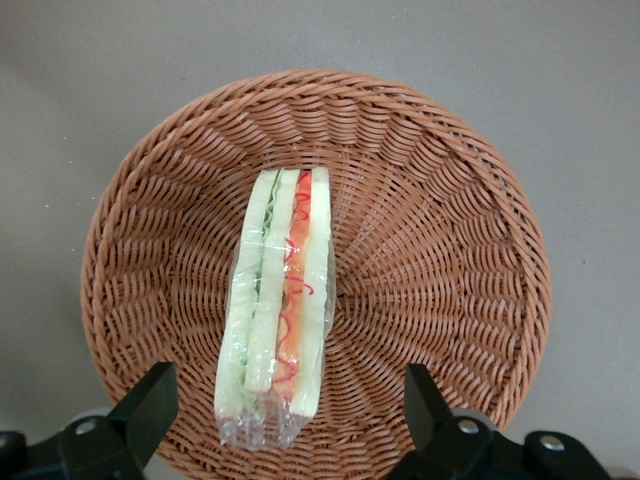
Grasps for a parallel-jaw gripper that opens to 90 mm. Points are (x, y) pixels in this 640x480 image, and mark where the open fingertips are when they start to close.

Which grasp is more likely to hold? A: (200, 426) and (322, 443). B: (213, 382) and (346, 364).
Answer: B

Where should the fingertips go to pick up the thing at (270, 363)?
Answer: [[213, 325], [340, 346]]

